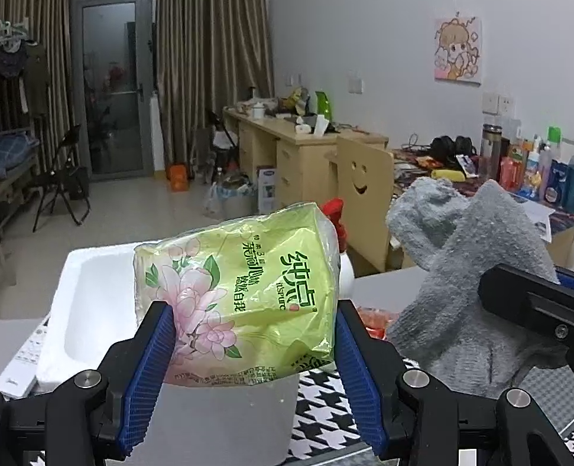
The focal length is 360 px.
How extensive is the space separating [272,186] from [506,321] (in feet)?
8.498

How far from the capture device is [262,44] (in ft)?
11.213

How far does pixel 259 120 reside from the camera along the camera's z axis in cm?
255.8

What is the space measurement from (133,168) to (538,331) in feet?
13.174

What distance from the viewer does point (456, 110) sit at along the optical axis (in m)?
1.465

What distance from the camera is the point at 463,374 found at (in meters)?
0.122

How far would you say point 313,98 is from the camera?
2820 millimetres

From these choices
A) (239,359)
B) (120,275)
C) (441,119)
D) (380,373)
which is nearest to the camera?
(380,373)

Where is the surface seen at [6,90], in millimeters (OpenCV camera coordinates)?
(-2737, -1393, 2582)

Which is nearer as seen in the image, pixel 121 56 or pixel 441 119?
pixel 441 119

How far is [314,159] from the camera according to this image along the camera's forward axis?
1.859m

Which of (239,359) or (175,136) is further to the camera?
(175,136)

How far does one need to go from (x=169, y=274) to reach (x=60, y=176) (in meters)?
3.016

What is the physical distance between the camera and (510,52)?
43.41 inches

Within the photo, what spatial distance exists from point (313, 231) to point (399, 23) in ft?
6.582

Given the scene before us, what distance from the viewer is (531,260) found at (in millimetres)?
111

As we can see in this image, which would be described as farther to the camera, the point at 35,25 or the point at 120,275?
the point at 35,25

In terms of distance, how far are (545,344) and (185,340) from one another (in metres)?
0.123

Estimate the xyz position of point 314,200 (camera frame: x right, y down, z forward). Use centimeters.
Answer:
(14.8, -17.4, 195.8)

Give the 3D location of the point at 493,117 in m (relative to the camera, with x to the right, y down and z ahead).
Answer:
(0.865, -0.457, 1.278)

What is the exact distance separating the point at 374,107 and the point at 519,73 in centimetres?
105.5

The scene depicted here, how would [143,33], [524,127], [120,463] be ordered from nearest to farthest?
[120,463] < [524,127] < [143,33]

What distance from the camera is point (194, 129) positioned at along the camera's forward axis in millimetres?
3484
